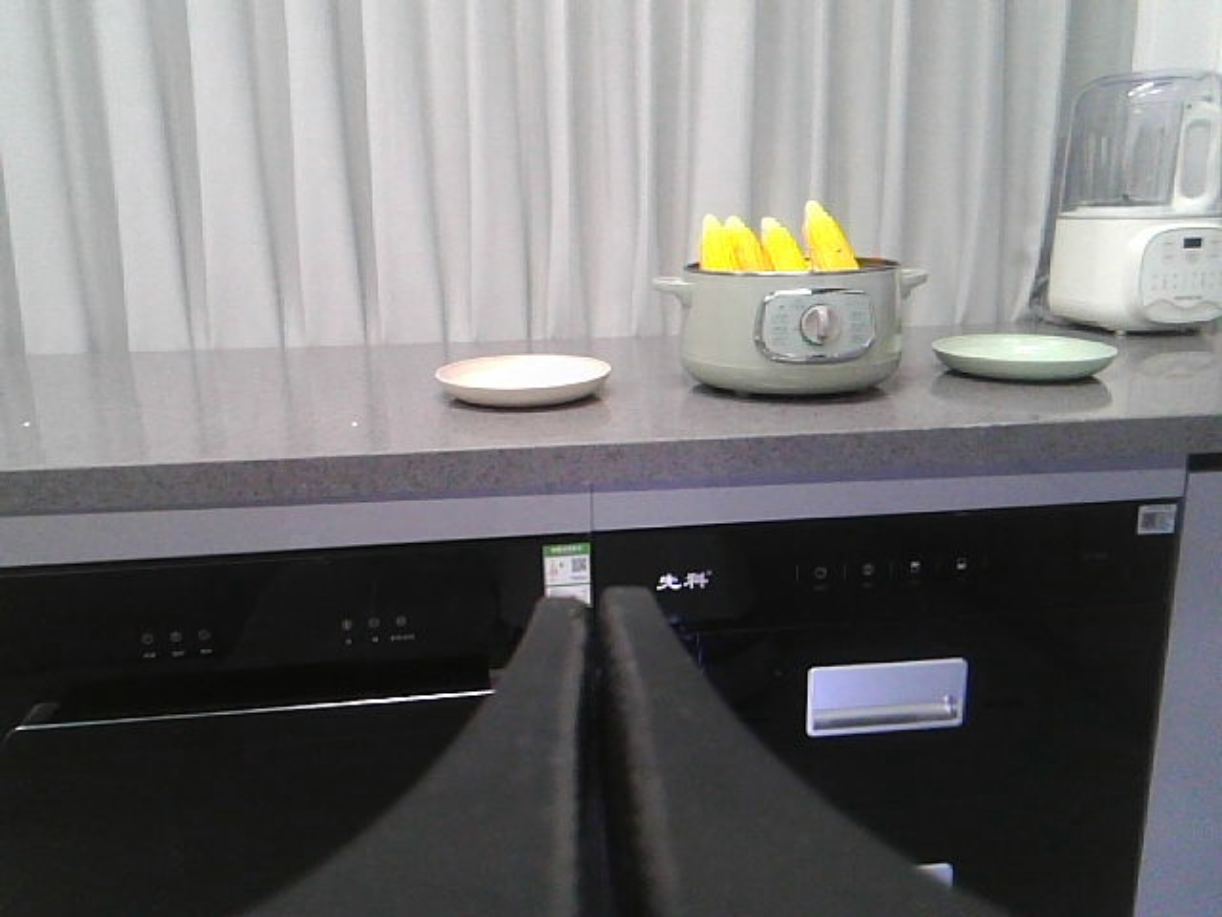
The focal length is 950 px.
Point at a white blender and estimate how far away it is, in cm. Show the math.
Location: (1163, 201)
Edges: (1133, 75), (1133, 331)
Size in the image = 331 − 75 = 256 px
Real size ≈ 36.2 cm
Distance = focal length × real size ÷ size in the image = 950 × 36.2 ÷ 256 = 134.3 cm
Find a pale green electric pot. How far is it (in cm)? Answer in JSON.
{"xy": [793, 331], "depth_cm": 95.0}
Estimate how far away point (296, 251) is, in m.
1.423
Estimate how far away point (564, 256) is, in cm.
142.1
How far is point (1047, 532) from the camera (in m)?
0.932
